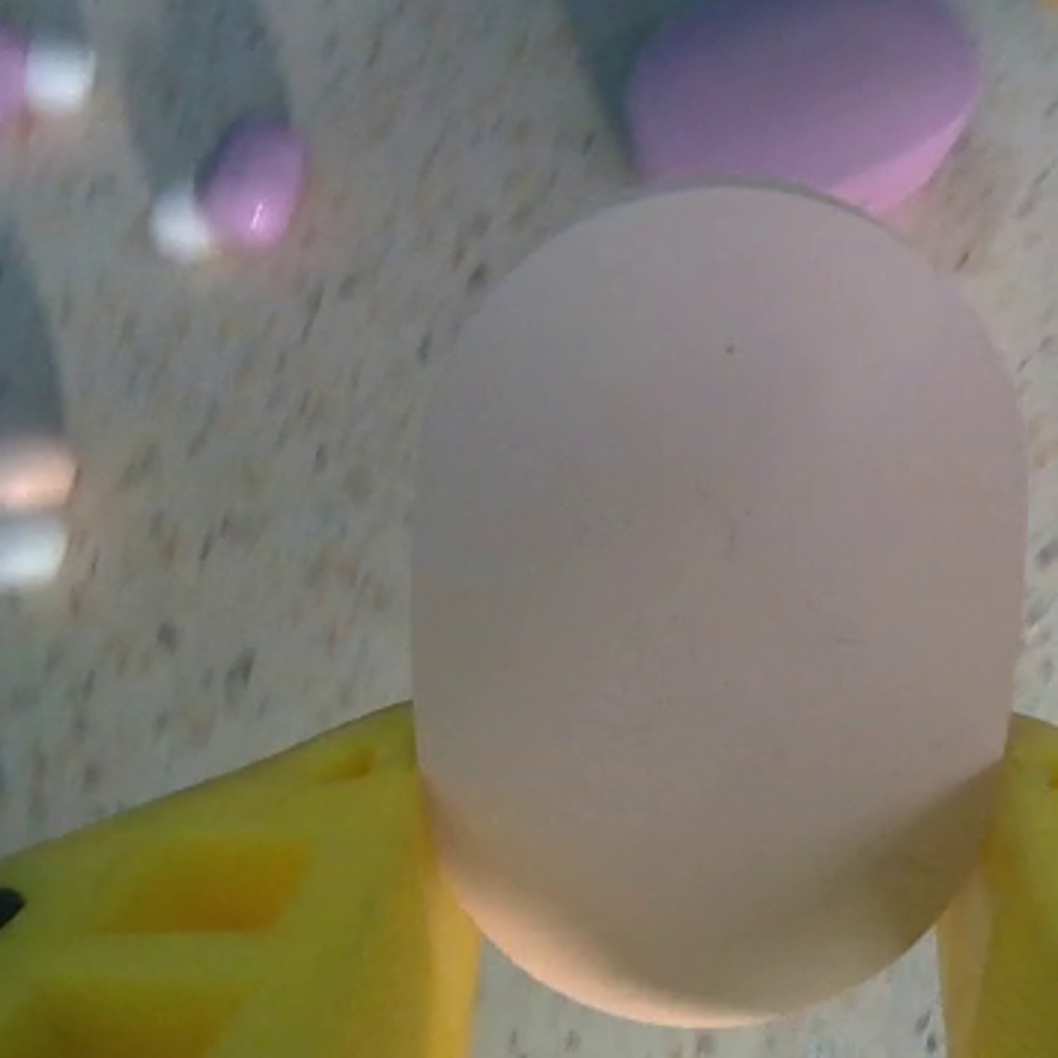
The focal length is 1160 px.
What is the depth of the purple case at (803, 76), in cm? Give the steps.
True size: about 5.3 cm
Endpoints: (642, 50), (974, 104)
Apparent size = sqrt((974 - 642)^2 + (104 - 50)^2) = 336 px
Distance = focal length * true size / apparent size = 1160 * 5.3 / 336 = 18.3 cm
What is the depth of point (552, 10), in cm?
21.4
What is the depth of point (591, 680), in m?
0.073
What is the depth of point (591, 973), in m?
0.078
